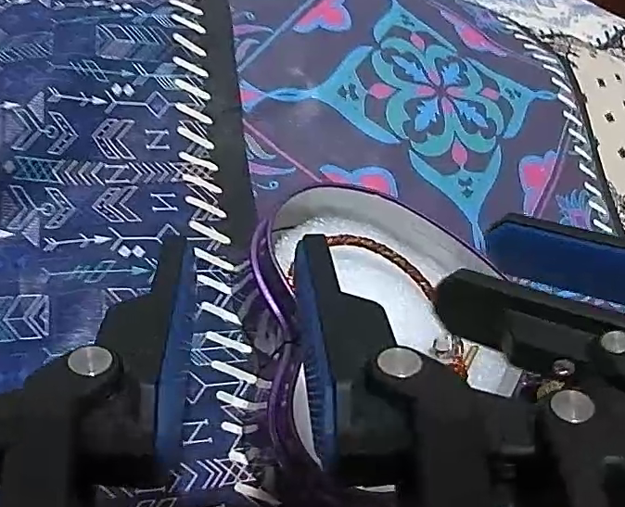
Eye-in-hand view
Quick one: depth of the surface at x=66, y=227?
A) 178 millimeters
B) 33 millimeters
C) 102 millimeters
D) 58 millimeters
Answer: A) 178 millimeters
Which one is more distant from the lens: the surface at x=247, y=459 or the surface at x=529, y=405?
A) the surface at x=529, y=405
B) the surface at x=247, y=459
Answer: B) the surface at x=247, y=459
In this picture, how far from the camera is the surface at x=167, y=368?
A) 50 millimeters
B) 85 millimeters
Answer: B) 85 millimeters
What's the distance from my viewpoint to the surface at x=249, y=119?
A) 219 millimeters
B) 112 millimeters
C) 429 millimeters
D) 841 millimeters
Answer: A) 219 millimeters
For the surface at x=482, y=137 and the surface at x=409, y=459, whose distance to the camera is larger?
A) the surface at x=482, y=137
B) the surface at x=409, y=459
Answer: A) the surface at x=482, y=137
